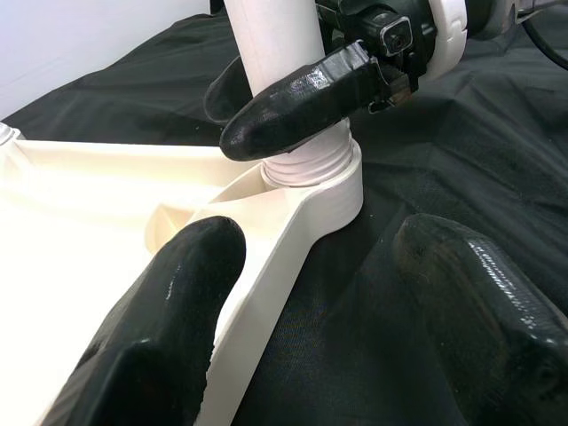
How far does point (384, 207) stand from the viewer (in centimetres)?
19.7

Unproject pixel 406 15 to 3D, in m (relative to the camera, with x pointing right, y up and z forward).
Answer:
(0.048, 0.079, 0.146)

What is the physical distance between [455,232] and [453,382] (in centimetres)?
3.1

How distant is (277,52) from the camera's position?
0.149 metres

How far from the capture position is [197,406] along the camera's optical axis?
2.76 inches

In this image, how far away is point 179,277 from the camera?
2.71 inches

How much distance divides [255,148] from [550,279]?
0.443ft

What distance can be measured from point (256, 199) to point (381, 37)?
0.312 ft

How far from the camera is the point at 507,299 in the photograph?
2.40 inches

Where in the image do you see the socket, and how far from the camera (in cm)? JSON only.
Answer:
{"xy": [342, 197], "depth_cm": 18.7}

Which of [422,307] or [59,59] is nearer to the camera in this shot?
[422,307]

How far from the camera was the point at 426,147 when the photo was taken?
22.1cm

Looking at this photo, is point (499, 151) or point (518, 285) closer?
point (518, 285)

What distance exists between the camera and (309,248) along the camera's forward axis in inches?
7.47

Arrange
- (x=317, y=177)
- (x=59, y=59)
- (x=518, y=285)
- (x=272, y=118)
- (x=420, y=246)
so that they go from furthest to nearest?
(x=59, y=59) → (x=317, y=177) → (x=272, y=118) → (x=420, y=246) → (x=518, y=285)

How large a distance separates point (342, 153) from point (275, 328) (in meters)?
0.091

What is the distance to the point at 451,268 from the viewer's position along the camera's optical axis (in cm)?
7.1

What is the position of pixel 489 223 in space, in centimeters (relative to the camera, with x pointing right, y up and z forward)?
(9.9, -0.6, 17.7)
